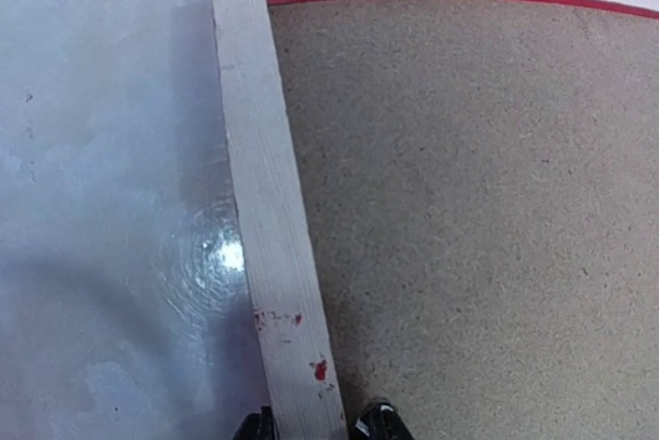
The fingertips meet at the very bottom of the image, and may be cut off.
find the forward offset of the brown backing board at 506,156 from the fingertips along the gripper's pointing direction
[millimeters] Approx. 57 millimeters
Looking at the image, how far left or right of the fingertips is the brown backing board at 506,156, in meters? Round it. 0.06 meters to the right
